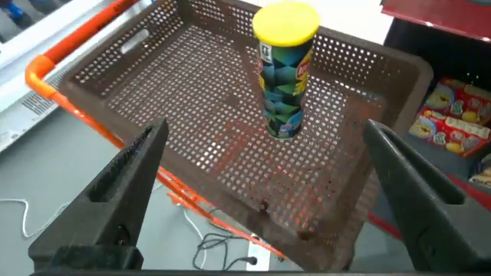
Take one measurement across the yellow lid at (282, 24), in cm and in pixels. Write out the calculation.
Physical size ≈ 6.6 cm
Opposite edges: (252, 24), (319, 24)
Size in pixels = 319 - 252 = 67 px
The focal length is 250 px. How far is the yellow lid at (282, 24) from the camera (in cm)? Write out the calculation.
Depth = focal length × physical size / size in pixels = 250 × 6.6 / 67 = 24.6 cm
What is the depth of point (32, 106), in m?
1.225
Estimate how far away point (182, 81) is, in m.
0.485
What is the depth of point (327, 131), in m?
0.407
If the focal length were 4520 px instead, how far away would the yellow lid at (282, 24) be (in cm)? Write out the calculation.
Depth = focal length × physical size / size in pixels = 4520 × 6.6 / 67 = 445.3 cm
